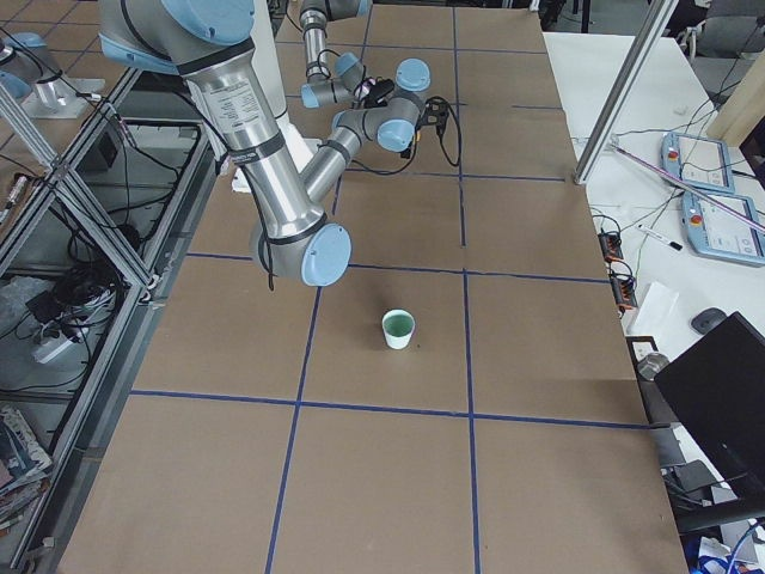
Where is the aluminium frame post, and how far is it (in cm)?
(658, 20), 101.4 cm
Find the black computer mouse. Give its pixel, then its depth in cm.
(708, 318), 122.3 cm
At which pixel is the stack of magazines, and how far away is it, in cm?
(25, 465), 152.3 cm
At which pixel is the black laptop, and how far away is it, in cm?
(716, 391), 83.0 cm
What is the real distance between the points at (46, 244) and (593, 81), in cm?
274.1
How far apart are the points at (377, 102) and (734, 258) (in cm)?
120.3
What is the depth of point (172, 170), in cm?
250.9
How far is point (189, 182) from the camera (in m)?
2.52
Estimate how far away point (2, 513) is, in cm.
147.7
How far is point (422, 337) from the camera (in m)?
1.12
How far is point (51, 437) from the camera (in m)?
1.69
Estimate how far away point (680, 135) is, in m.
1.72
